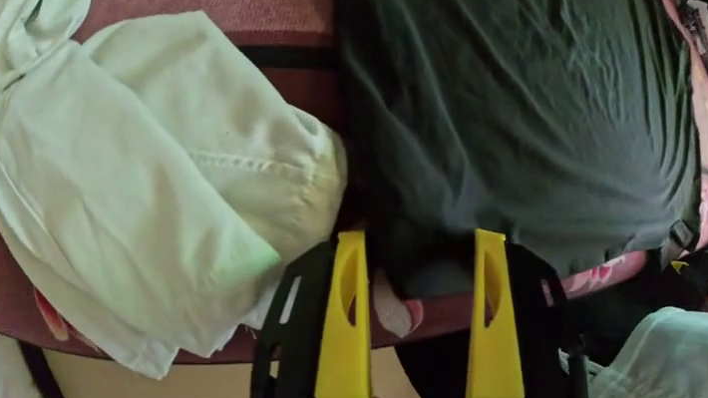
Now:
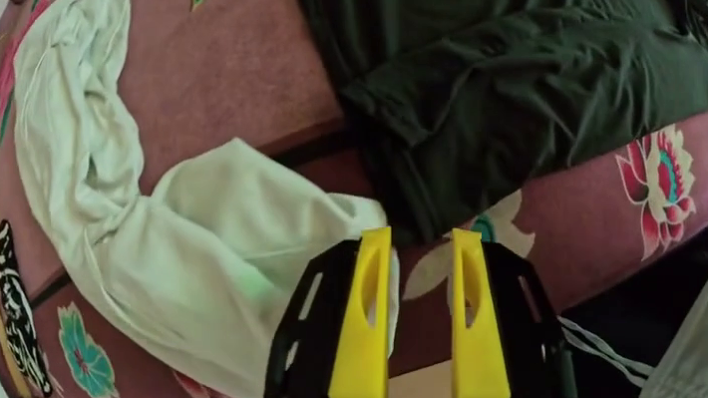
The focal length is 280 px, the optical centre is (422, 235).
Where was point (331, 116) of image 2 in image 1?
[310, 28]
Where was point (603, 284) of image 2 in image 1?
hidden
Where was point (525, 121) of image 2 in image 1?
[511, 117]
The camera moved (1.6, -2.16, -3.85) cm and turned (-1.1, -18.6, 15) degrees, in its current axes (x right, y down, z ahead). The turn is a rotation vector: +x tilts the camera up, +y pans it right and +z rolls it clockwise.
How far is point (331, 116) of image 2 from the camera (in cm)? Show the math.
In image 1: (310, 28)
Lens distortion: too large to triangulate
Depth ≈ 18.4 cm
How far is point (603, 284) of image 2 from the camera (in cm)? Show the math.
In image 1: hidden, so can't triangulate
Depth ≈ 22.9 cm
